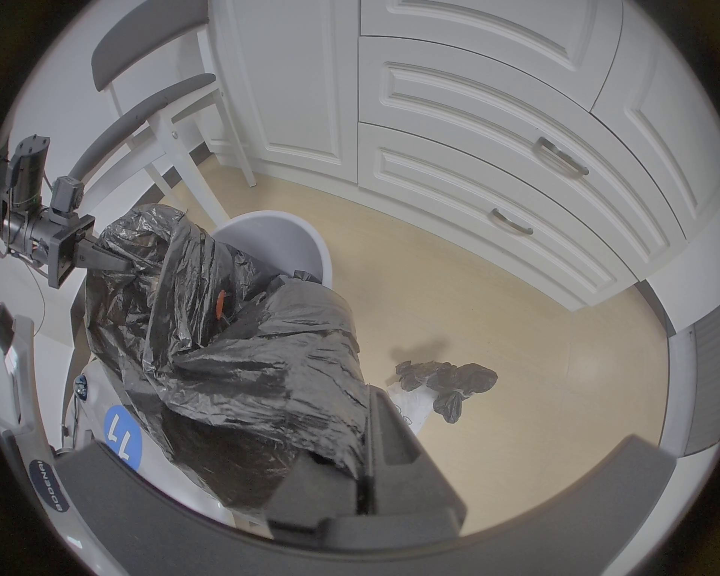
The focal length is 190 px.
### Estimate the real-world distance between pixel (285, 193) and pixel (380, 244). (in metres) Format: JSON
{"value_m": 0.399}

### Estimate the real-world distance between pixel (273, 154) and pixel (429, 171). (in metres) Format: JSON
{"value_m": 0.508}

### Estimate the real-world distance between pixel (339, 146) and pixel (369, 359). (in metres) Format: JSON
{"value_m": 0.521}

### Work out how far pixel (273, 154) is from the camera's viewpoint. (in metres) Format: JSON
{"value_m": 0.537}

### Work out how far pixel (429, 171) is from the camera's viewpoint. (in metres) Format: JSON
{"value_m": 0.378}

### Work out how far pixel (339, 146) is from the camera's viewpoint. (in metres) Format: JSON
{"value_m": 0.423}

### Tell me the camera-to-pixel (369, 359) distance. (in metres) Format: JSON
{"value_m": 0.403}

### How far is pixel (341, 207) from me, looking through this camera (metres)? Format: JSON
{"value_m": 0.585}

